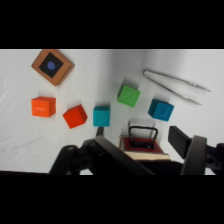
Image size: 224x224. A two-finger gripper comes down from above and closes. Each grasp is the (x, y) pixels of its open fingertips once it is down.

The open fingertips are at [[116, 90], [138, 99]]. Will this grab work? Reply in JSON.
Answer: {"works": true}

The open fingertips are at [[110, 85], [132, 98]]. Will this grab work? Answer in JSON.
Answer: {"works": false, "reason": "finger_hits_object"}

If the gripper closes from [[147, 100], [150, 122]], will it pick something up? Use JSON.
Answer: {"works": false, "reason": "slips"}

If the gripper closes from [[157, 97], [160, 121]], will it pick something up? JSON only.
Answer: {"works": true}

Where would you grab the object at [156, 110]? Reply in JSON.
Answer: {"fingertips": [[158, 98], [160, 120]]}

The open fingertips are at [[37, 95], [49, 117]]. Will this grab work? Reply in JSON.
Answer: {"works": true}

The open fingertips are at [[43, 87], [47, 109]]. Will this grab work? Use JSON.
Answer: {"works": false, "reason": "finger_hits_object"}

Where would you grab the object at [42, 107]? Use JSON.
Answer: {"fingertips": [[38, 95], [52, 117]]}

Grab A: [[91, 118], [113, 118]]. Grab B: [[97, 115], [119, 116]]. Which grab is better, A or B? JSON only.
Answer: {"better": "A", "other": "finger_hits_object"}

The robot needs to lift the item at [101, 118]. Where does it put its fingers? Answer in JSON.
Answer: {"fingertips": [[91, 115], [112, 115]]}

